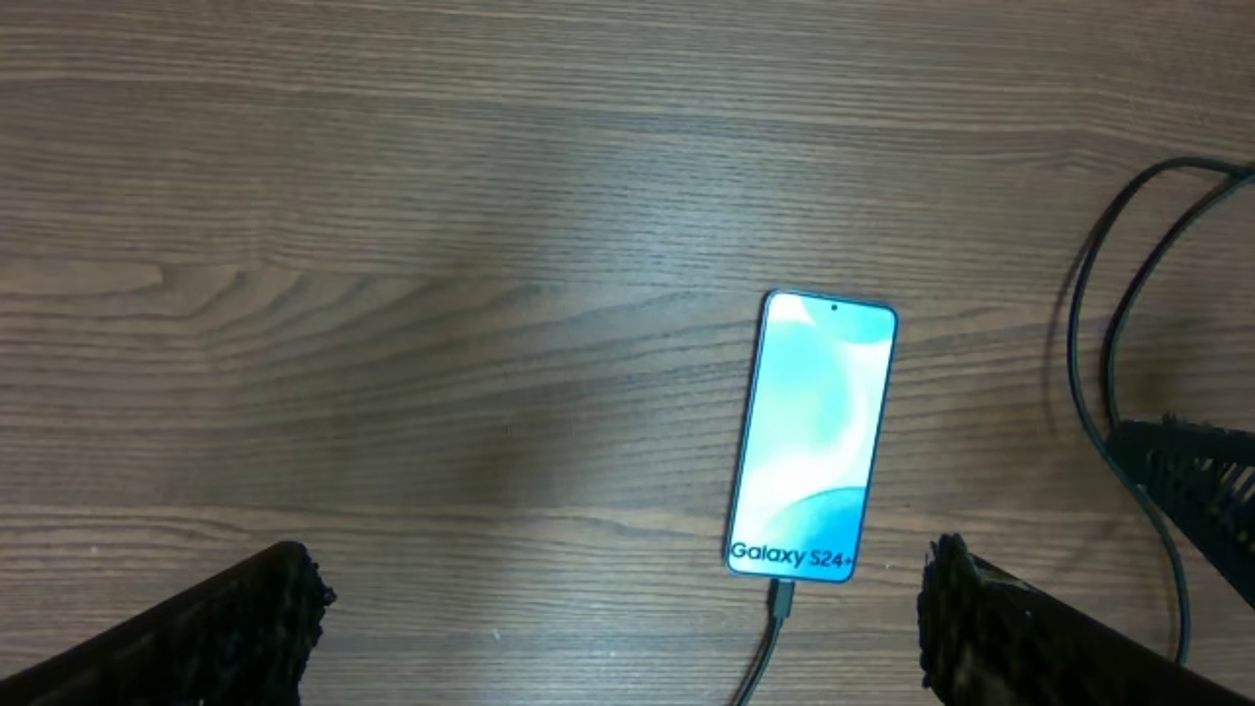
<question>Longest side of the phone — how long, in centimeters?</question>
<answer>15.8 centimeters</answer>
<question>Give me the range from the camera to the connector. In centimeters, please.</question>
<answer>35.8 centimeters</answer>
<question>Width of the phone please. In centimeters, please.</question>
<answer>7.4 centimeters</answer>
